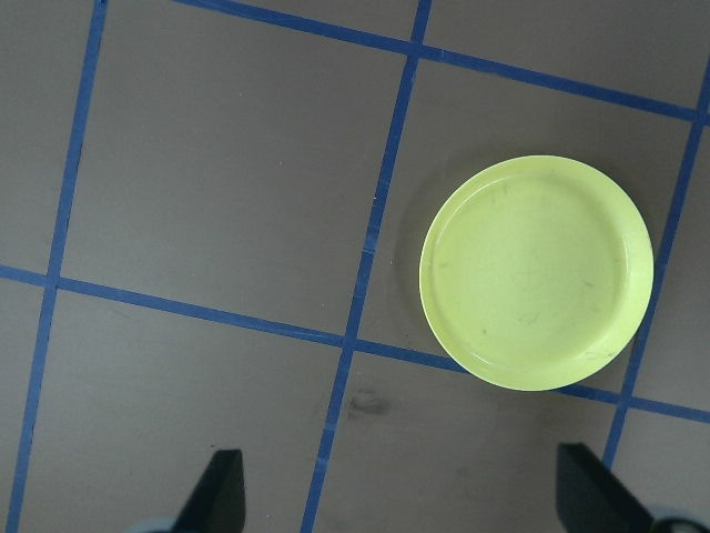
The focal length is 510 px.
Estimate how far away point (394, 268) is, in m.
0.414
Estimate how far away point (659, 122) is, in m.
0.407
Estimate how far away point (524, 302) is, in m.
0.415
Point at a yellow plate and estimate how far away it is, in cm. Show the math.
Pixel: (536, 267)
Opposite edges: (419, 272), (652, 272)
Apparent size = 652 - 419 = 233 px
Real size: about 18.5 cm
Distance = focal length * real size / apparent size = 510 * 18.5 / 233 = 40.5 cm
